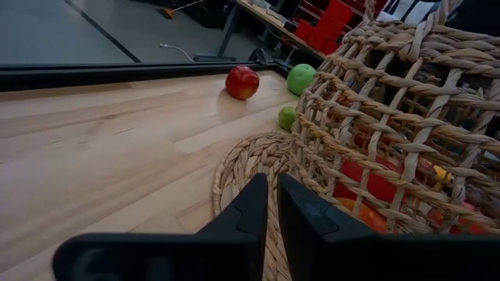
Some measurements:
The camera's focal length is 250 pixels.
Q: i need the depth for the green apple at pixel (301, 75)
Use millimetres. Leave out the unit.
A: 663
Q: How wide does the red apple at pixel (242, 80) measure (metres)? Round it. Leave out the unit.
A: 0.06
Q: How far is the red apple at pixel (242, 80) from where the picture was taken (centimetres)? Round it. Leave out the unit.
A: 48
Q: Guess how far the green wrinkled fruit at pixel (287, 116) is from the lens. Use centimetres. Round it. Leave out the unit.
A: 48
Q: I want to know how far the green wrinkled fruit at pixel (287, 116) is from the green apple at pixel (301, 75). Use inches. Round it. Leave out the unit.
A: 9
